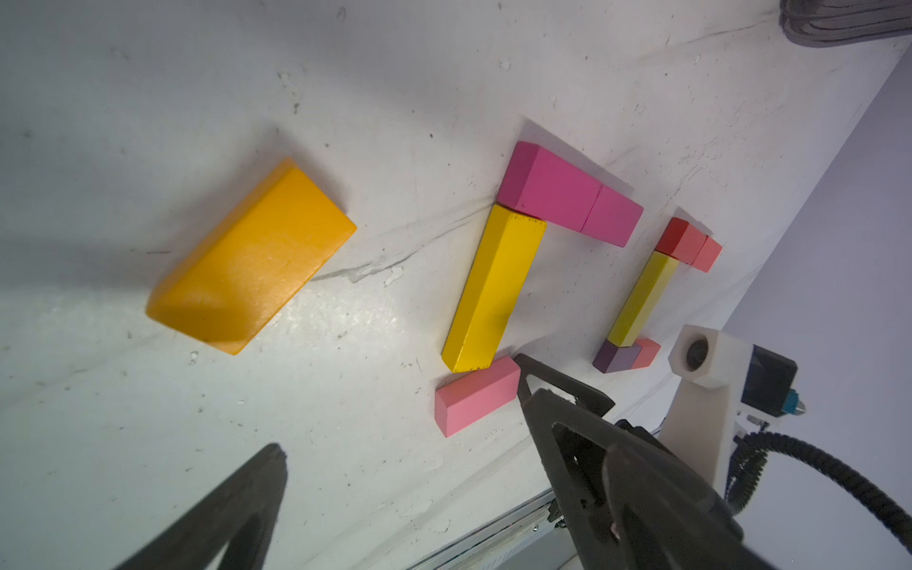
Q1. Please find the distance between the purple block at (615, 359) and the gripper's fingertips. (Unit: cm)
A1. 26.9 centimetres.

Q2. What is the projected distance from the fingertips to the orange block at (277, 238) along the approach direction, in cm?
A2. 3.4 centimetres.

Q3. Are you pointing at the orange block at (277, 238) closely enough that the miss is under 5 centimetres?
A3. Nope.

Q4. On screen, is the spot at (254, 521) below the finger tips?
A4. Yep.

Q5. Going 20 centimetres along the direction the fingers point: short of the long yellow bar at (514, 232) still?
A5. Nope.

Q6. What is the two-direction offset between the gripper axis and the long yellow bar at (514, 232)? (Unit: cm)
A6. 3.3 centimetres to the right, then 3.6 centimetres up.

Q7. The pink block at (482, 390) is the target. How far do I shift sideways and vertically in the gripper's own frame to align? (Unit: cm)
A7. 2.2 centimetres to the right, then 6.3 centimetres down.

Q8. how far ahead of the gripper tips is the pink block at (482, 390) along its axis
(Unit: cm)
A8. 9.1 centimetres.

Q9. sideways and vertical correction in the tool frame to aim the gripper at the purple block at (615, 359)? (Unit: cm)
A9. 16.1 centimetres to the right, then 11.5 centimetres down.

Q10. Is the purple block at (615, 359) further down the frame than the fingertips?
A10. Nope.

